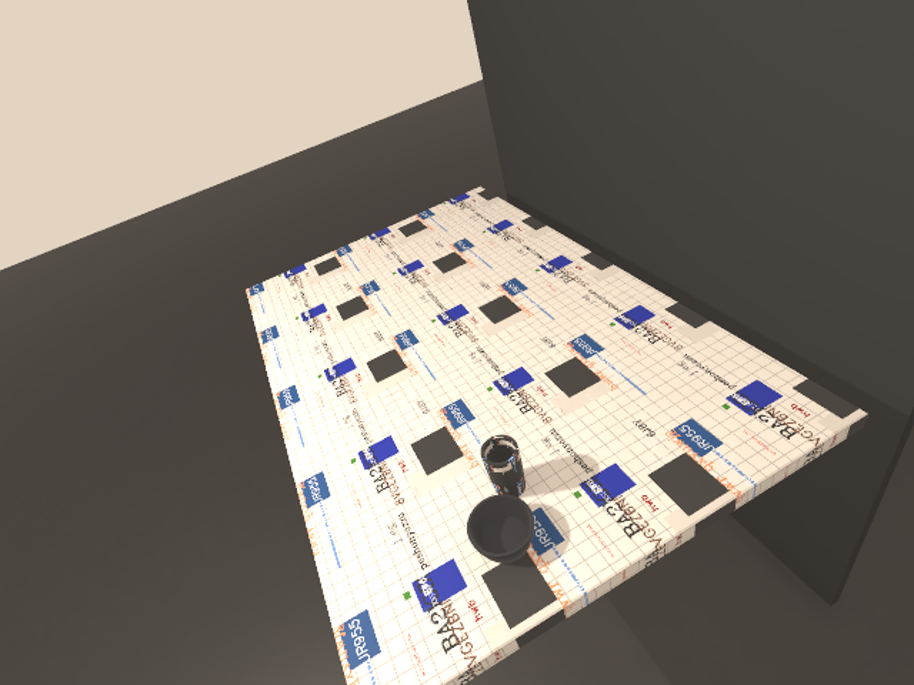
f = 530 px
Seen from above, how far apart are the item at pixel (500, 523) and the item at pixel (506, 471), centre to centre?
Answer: Approx. 3.0 in.
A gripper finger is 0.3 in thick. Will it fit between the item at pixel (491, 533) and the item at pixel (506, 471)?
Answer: Yes.
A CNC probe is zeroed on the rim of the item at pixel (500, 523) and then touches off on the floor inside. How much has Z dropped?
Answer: Approx. 1.2 in.
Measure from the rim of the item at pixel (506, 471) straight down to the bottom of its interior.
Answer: Approx. 3.0 in.
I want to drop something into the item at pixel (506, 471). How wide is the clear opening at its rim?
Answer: Approx. 1.6 in.
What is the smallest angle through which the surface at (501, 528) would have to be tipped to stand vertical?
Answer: Approx. 90°.
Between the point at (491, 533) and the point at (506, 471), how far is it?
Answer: Approx. 3.2 in.
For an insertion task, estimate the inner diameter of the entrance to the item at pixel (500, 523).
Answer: Approx. 3.0 in.
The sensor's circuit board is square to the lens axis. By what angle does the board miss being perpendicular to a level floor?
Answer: Approx. 38°.
